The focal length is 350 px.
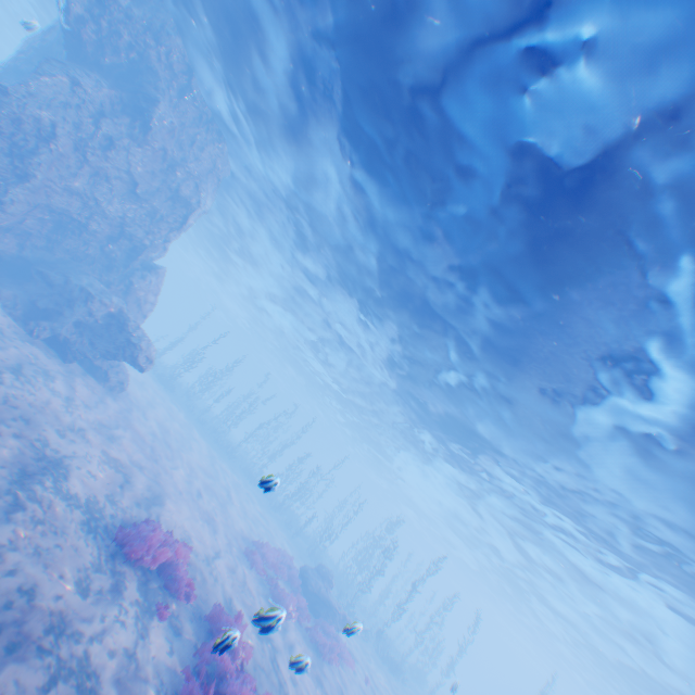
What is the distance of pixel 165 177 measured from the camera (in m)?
17.8

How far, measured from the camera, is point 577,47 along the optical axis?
621 cm

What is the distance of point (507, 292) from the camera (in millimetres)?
11172

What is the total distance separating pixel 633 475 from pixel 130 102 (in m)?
25.3

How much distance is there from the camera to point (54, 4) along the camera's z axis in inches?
1022

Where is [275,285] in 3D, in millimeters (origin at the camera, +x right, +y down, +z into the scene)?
(-6374, -5511, 30672)

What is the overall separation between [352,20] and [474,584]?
7311 cm

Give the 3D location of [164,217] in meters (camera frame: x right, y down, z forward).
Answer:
(-9.68, -6.87, 18.39)

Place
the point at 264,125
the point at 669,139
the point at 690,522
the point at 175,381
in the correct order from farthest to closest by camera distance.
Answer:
the point at 175,381
the point at 264,125
the point at 690,522
the point at 669,139

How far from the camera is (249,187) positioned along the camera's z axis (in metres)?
21.1

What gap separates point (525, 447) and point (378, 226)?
12.4 m

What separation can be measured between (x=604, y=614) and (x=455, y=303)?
25.2 metres

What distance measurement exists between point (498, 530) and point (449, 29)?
31.9 metres

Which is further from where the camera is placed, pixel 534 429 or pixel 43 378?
pixel 534 429

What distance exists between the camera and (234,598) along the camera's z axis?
38.7 ft

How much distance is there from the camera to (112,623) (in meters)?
6.65

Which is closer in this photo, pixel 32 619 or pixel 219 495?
pixel 32 619

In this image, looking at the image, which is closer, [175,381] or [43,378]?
[43,378]

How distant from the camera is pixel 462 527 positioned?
124ft

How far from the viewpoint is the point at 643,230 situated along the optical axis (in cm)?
728

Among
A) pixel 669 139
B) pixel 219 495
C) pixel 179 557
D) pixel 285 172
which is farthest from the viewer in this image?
pixel 219 495

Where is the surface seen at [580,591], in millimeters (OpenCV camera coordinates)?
(15836, 16574, 23625)

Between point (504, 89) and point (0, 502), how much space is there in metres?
13.1
